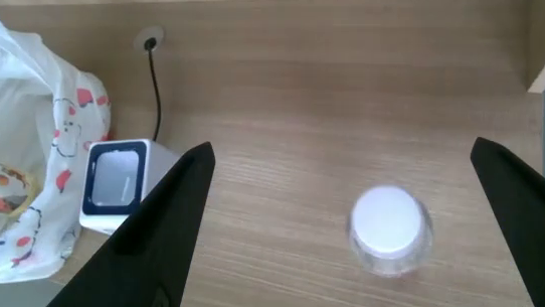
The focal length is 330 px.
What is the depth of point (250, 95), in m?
0.450
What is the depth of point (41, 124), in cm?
50.1
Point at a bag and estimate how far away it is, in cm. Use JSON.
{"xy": [38, 137], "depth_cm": 49.2}
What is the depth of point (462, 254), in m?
0.319
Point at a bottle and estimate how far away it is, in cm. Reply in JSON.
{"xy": [389, 220], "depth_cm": 19.6}
